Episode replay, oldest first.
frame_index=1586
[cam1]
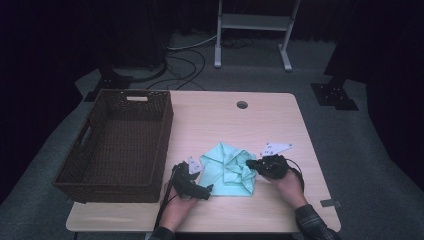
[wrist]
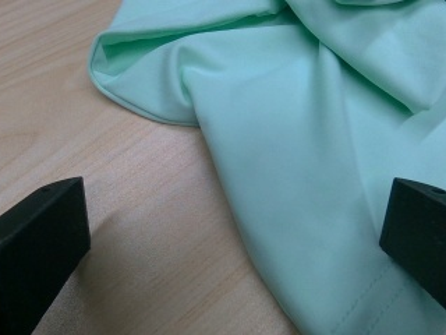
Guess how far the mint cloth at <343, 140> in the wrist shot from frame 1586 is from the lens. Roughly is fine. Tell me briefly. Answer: It's roughly 12 cm from the lens.
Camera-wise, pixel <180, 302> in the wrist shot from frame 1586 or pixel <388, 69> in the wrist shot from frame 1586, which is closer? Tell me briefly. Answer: Pixel <180, 302> in the wrist shot from frame 1586.
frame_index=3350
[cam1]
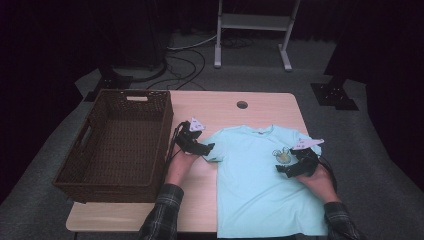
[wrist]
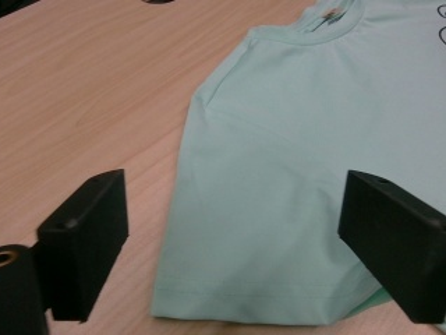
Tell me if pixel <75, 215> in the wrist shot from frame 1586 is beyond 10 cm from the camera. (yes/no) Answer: no
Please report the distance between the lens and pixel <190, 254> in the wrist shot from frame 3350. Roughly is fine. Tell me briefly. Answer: Roughly 16 cm from the viewpoint.
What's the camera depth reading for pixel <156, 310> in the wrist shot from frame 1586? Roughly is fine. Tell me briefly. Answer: About 9 cm.
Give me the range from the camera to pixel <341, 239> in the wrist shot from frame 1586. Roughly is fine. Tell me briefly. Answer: I'd estimate 10 cm.
